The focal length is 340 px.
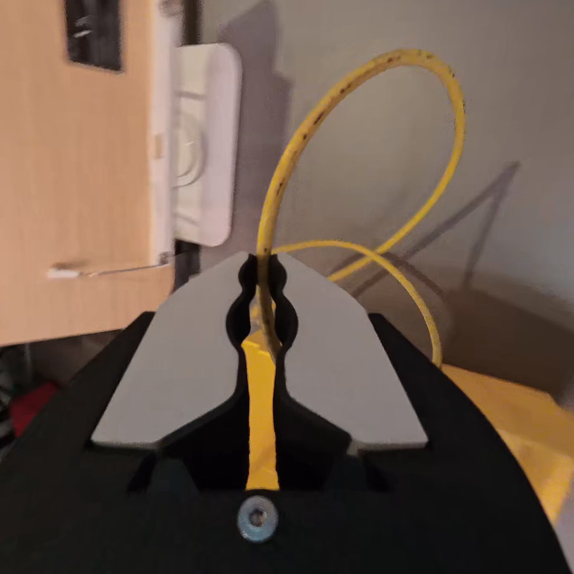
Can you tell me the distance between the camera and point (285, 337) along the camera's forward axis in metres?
0.10

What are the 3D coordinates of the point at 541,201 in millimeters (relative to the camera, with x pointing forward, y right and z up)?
(284, 199, 68)

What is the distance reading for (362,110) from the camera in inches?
12.67

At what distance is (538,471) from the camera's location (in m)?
0.30

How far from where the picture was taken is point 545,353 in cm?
31.1

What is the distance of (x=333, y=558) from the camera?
46 millimetres

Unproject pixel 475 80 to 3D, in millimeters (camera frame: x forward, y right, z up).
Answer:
(280, 148, 165)

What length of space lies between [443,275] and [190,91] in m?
0.35

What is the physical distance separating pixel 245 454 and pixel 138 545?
1.016ft

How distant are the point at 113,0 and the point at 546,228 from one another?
37.3 centimetres

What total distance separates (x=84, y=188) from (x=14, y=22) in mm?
111

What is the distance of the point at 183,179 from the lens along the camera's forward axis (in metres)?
0.43

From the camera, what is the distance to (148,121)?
0.27m

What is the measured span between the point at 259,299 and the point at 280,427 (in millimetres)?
72

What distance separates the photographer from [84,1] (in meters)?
0.23

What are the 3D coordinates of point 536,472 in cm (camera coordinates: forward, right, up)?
(30.6, 20.9, -15.7)

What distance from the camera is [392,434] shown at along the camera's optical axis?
0.218ft
